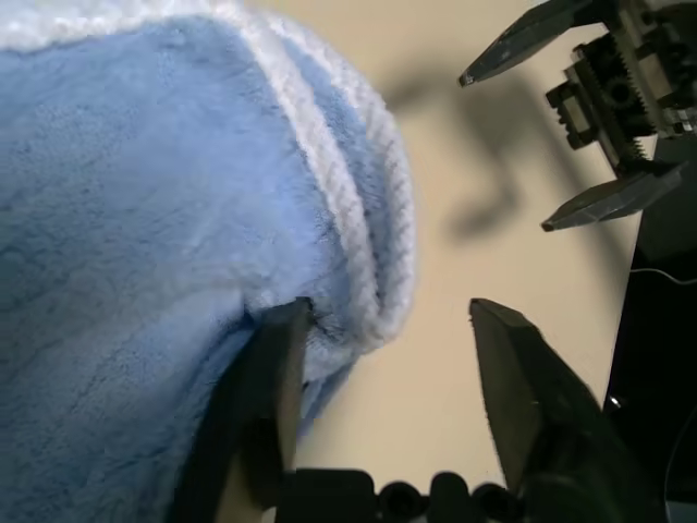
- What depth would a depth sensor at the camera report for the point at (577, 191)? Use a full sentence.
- Relative to the camera, the point at (577, 191) sits at a depth of 0.303 m.
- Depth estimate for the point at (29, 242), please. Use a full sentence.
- The range from the camera to the point at (29, 242) is 0.098 m.
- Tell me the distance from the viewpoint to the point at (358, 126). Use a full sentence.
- The picture puts the point at (358, 126) at a depth of 0.134 m.
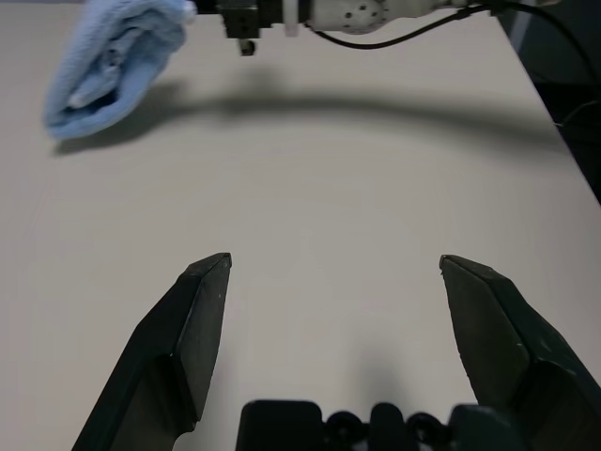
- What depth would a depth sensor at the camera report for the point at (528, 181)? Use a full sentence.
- Relative to the camera, the point at (528, 181) sits at a depth of 0.278 m.
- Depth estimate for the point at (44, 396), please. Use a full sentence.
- The range from the camera to the point at (44, 396) is 0.175 m.
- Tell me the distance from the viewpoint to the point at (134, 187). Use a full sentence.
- The picture puts the point at (134, 187) at a depth of 0.284 m.
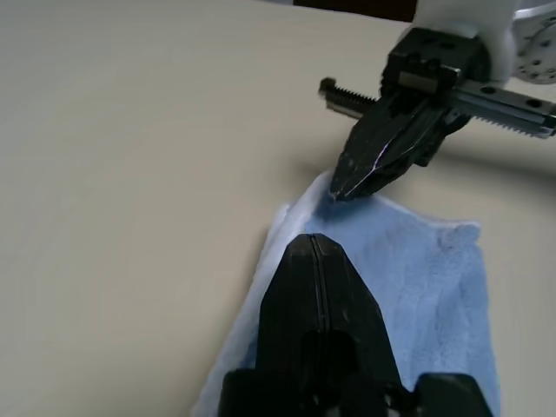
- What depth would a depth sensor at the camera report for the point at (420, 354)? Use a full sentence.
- Relative to the camera, the point at (420, 354) sits at a depth of 0.165 m.
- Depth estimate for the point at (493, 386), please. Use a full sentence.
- The range from the camera to the point at (493, 386) is 0.162 m.
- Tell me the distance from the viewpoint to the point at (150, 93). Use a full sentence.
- The picture puts the point at (150, 93) at a depth of 0.336 m.
